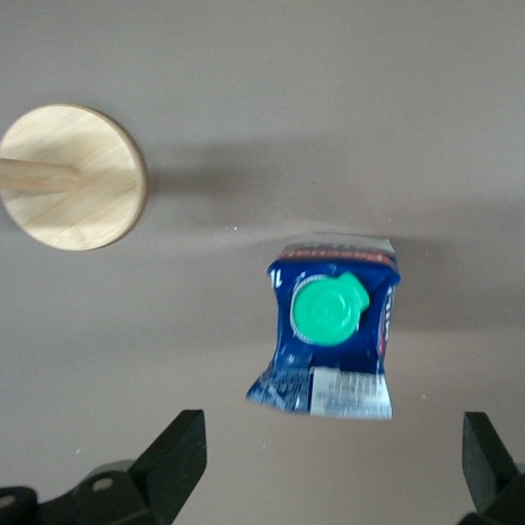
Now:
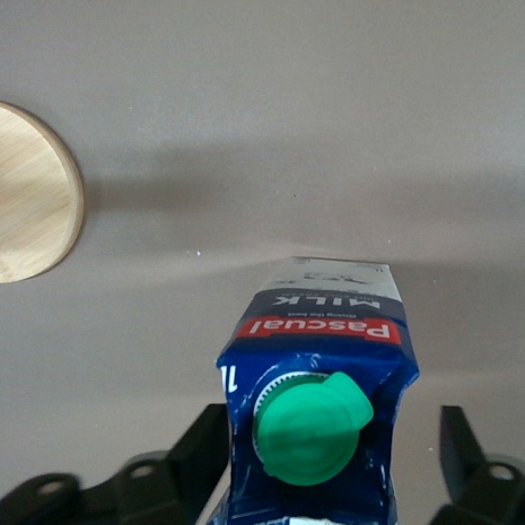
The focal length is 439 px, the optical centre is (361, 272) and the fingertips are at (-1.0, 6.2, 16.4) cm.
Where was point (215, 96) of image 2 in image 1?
[252, 103]
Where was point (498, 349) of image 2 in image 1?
[483, 311]
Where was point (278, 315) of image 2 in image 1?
[306, 249]
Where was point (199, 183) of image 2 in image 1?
[237, 172]
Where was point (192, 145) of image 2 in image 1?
[233, 141]
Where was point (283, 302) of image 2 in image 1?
[308, 245]
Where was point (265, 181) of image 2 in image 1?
[290, 170]
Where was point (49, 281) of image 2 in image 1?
[114, 251]
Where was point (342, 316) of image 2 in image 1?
[350, 251]
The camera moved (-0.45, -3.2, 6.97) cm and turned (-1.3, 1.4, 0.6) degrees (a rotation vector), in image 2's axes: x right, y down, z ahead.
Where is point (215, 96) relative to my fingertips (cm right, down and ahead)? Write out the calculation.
Same point in image 1: (252, 103)
Lens distortion: small
Corrected for the turn = (252, 103) rotated by (1.3, -1.4, -0.6) degrees = (238, 92)
Shift in x = 238 - 215 = 23 px
Pixels from centre = 238 - 361 = -123 px
Depth = (focal length * move right - pixels from centre * move ahead) / shift = (439 * (-0.45) - (-123) * 6.97) / 23 = (-197.55 - (-857.31)) / 23 = 659.76 / 23 = 28.7 cm
Right of the camera ≈ -9.7 cm
Down from the camera ≈ -11.6 cm
Offset = (right, down, depth) - fingertips = (-9.7, -11.6, 28.7) - (-1.0, 6.2, 16.4) = (-8.7, -17.8, 12.3) cm
Between the fingers? no
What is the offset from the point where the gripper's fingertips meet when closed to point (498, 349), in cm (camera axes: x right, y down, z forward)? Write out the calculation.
Same point in image 1: (483, 311)
Lens distortion: small
Corrected for the turn = (483, 311) rotated by (1.3, -1.4, -0.6) degrees = (472, 300)
Shift in y = 300 - 349 = -49 px
Pixels from centre = 300 - 272 = 28 px
Depth = (focal length * move down - pixels from centre * move ahead) / shift = (439 * (-3.2) - 28 * 6.97) / (-49) = (-1404.8 - 195.16) / (-49) = -1599.96 / (-49) = 32.7 cm
Right of the camera = (x - centre x) * depth / focal length = (498 - 361) * 32.7 / 439 = 10.2 cm
Down from the camera = (y - centre y) * depth / focal length = (349 - 272) * 32.7 / 439 = 5.7 cm
Offset = (right, down, depth) - fingertips = (10.2, 5.7, 32.7) - (-1.0, 6.2, 16.4) = (11.2, -0.5, 16.3) cm
Between the fingers? no
